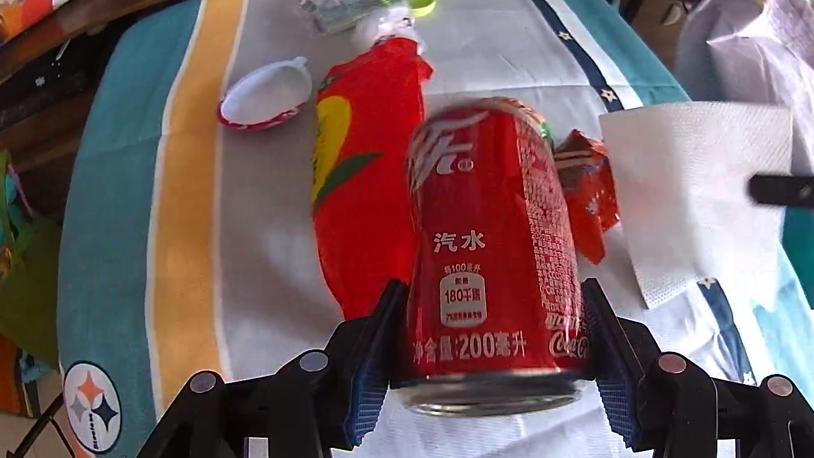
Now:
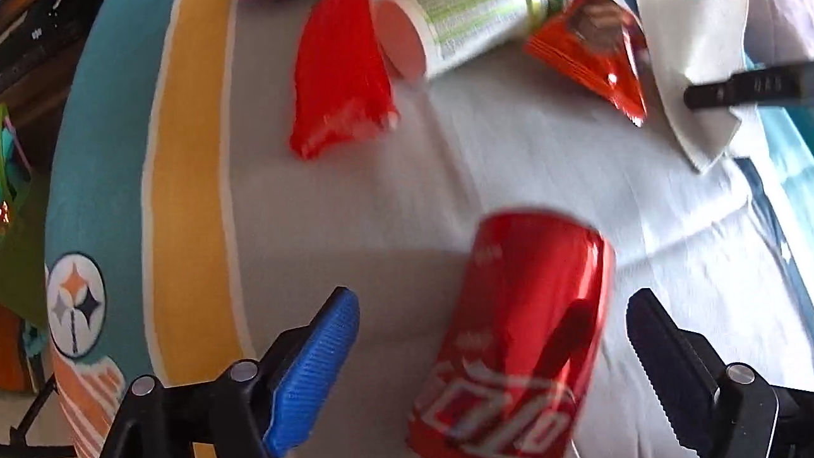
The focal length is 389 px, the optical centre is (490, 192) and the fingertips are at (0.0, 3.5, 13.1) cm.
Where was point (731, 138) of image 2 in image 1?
[699, 257]
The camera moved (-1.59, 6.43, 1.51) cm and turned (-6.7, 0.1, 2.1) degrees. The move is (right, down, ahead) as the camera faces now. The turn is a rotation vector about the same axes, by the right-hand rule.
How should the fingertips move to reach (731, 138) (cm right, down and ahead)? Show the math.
Match in image 1: (699, 257)
Lens distortion: too large to triangulate
Depth ≈ 22.3 cm
Right of the camera ≈ 16.2 cm
Down from the camera ≈ -3.6 cm
Offset = (right, down, depth) - fingertips = (16.2, -3.6, 22.3) - (0.0, 3.5, 13.1) = (16.2, -7.1, 9.2) cm
Would closing now pinch that exact spot? no
